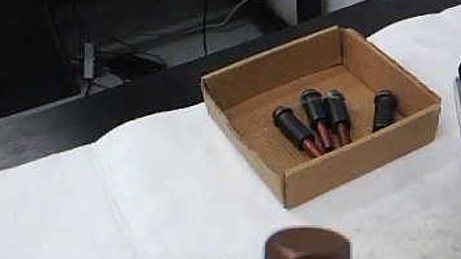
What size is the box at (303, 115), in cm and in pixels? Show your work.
Actual size ≈ 16.6 cm
Opposite edges: (237, 147), (402, 69)
Size in pixels = √((402 − 237)² + (147 − 69)²) = 183 px
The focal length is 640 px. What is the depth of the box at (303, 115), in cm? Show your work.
Depth = focal length × actual size / size in pixels = 640 × 16.6 / 183 = 58.1 cm
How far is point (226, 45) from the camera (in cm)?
198.2
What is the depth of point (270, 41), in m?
0.70
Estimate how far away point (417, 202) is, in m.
0.51
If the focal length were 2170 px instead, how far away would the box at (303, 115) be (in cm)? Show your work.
Depth = focal length × actual size / size in pixels = 2170 × 16.6 / 183 = 196.8 cm
